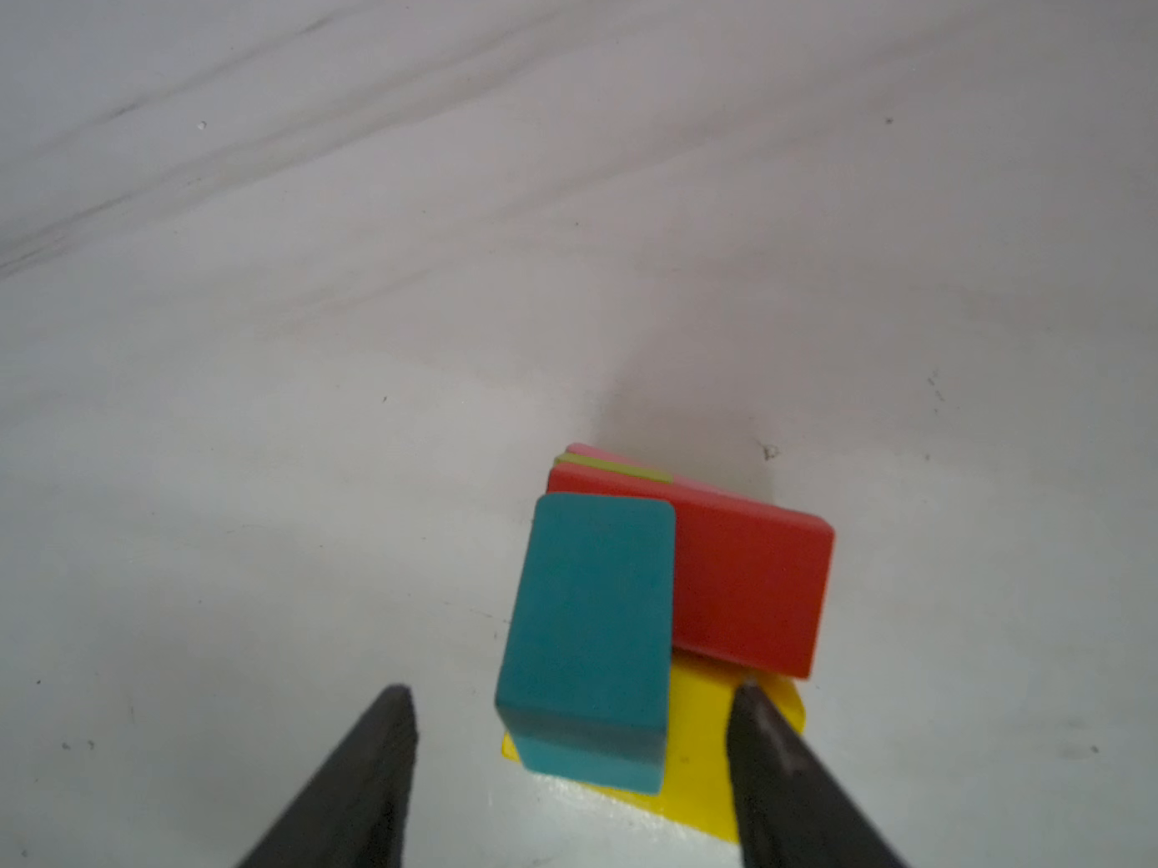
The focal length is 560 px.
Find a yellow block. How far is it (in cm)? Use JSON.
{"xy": [697, 760], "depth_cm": 11.8}
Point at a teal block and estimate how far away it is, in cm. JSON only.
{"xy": [588, 633], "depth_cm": 9.8}
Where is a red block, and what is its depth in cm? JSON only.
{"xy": [748, 591], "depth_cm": 11.6}
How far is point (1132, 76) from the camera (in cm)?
15.2
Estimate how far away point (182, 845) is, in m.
0.22
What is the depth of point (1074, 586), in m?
0.15
